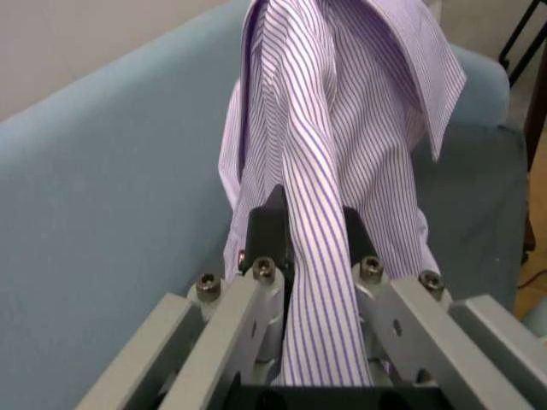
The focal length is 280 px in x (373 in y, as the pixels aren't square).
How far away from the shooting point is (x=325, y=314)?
0.093 m

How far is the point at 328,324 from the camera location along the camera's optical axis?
0.092 metres

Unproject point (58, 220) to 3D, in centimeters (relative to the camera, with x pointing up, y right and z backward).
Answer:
(-1.8, -36.1, -46.6)

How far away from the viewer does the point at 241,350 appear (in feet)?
0.234

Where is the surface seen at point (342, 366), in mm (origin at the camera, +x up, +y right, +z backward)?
(-39, 23, -89)

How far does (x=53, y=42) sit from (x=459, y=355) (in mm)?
736

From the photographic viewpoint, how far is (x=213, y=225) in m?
0.741

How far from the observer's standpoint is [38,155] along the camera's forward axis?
447 mm

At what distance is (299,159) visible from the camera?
0.118 m

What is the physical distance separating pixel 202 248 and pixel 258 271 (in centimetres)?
65.3

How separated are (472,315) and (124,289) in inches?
24.17

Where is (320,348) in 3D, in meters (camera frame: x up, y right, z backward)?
(-0.035, 0.016, -0.091)

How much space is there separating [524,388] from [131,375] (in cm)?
8.8

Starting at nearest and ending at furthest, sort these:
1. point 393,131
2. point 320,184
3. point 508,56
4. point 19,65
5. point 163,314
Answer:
point 163,314 < point 320,184 < point 393,131 < point 19,65 < point 508,56

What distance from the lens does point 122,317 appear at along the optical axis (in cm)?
56.7

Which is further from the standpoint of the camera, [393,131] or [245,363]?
[393,131]

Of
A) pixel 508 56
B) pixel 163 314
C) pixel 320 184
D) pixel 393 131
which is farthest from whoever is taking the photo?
pixel 508 56

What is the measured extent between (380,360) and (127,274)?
0.581 metres

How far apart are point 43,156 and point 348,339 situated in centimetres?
54.7

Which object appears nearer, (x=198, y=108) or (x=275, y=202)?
(x=275, y=202)

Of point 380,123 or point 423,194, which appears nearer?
point 380,123

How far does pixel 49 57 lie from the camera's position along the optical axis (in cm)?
54.7

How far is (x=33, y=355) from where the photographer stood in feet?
1.484
